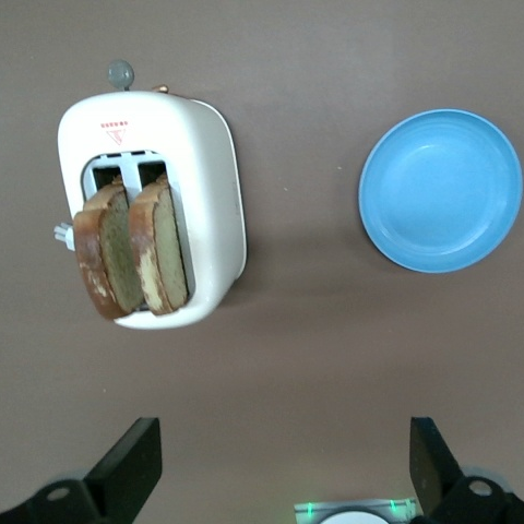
Would the hand remain short of the bread slice at 155,246 following a 40 centimeters forward move along its axis? Return a boolean.
False
Still short of the blue plate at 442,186 after the jaws advance 20 centimeters straight ahead? Return a boolean.
True
Relative to the TCP, is the blue plate off to the right? Return a boolean.
True
In the gripper's frame, what is the left/right and up/down move toward the bread slice at 155,246?
Left 11.3 centimeters, up 6.4 centimeters
